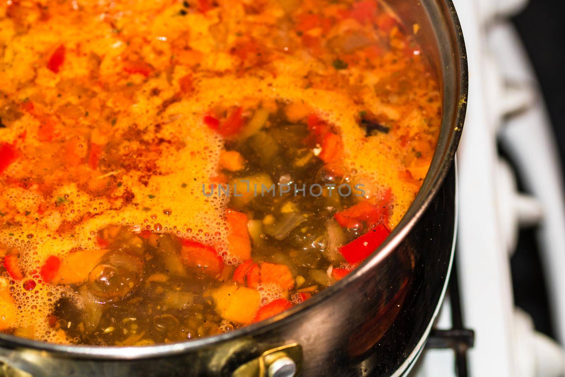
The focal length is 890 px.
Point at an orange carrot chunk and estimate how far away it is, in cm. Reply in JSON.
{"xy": [238, 235], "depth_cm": 34.0}
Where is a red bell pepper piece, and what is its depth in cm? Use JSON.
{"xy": [364, 244], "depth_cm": 33.3}
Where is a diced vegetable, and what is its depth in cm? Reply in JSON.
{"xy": [77, 266], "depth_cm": 33.4}
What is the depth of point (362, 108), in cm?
37.7
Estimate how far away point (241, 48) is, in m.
0.399
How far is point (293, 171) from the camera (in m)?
0.354
